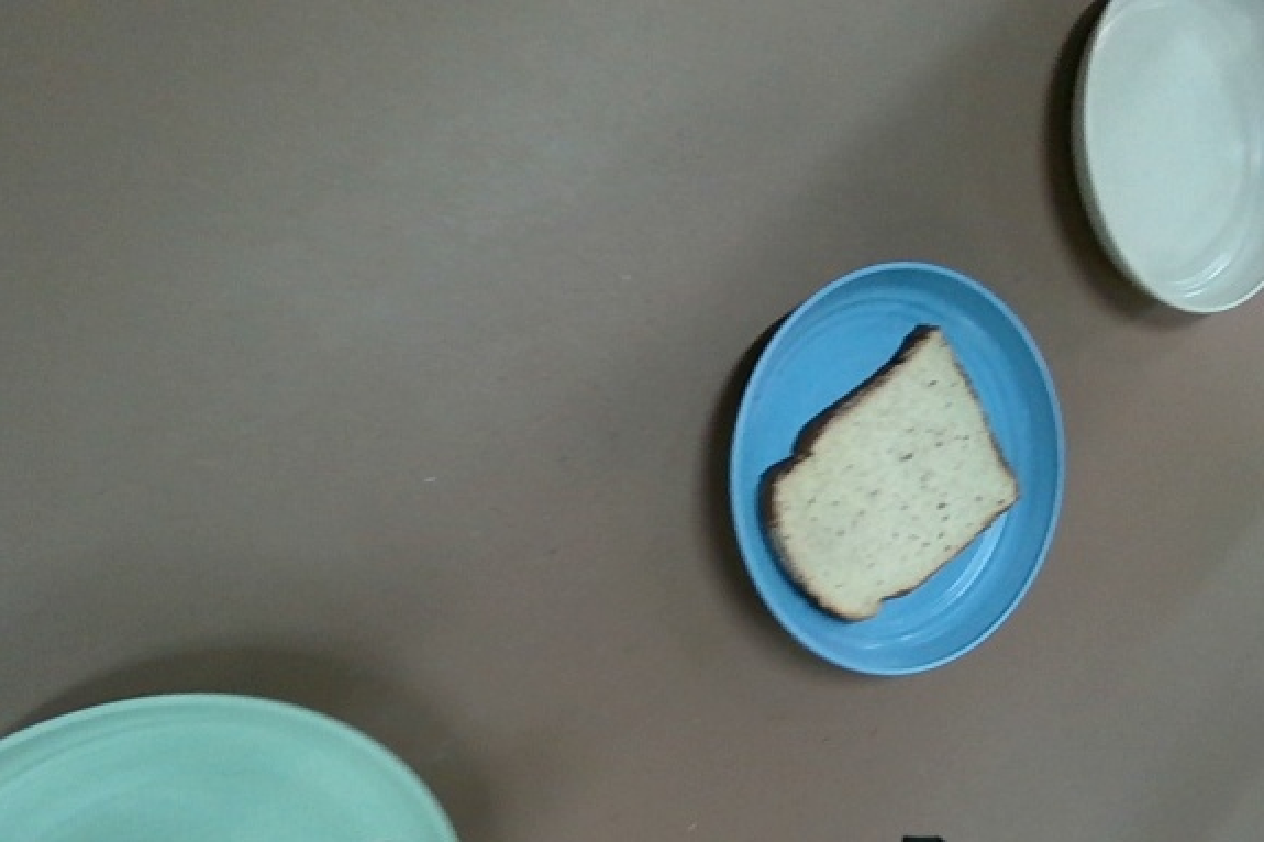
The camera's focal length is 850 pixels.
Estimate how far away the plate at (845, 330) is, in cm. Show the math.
Physical size ~ 19.8 cm
Opposite edges: (896, 264), (896, 673)
Size in the image = 673 - 264 = 409 px
Distance from the camera = focal length * physical size / size in the image = 850 * 19.8 / 409 = 41.1 cm
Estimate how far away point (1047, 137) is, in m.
0.465
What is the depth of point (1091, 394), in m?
0.496
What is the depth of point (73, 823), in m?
0.291
